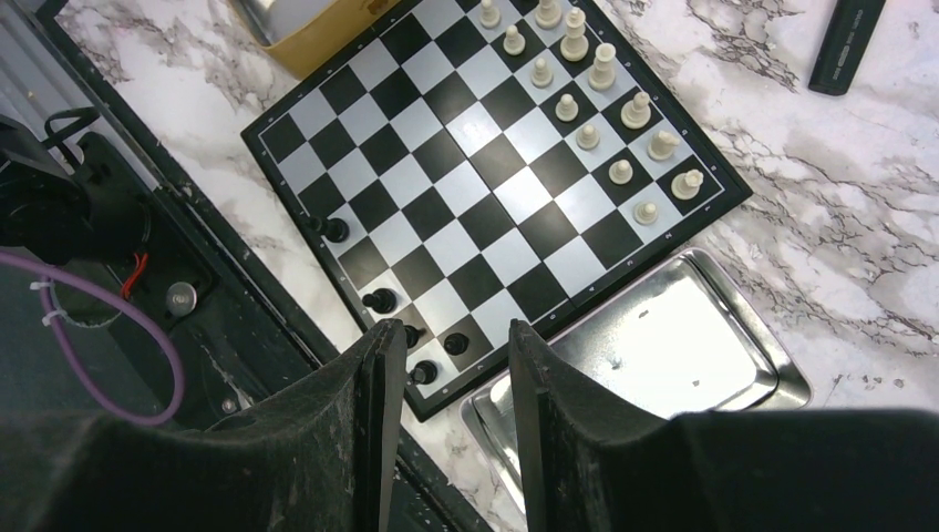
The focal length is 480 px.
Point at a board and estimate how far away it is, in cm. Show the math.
Position in the image: (415, 144)
Opposite edges: (326, 270), (641, 60)
Apparent size = √((641 − 326)² + (270 − 60)²) = 379 px
Physical size ≈ 28.0 cm
Depth = focal length × physical size / apparent size = 480 × 28.0 / 379 = 35.5 cm
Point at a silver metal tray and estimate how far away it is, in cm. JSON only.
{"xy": [676, 344], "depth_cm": 33.4}
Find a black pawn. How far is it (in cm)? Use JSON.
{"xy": [380, 299], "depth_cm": 34.8}
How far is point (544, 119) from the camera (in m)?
0.349
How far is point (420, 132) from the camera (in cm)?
36.8
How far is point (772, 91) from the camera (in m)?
0.337
